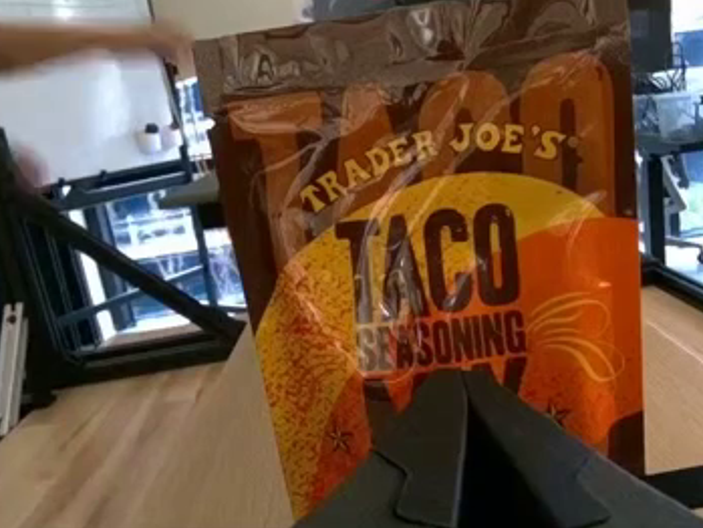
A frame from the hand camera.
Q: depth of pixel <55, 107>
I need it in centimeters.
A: About 274.2cm.
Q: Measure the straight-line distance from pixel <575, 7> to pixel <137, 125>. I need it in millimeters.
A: About 3187mm.
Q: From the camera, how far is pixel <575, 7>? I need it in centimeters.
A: About 11.6cm.
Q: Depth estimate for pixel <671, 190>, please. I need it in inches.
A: About 111.8in.
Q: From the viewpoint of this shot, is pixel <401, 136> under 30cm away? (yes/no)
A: Yes.
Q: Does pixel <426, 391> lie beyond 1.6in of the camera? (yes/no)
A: Yes.
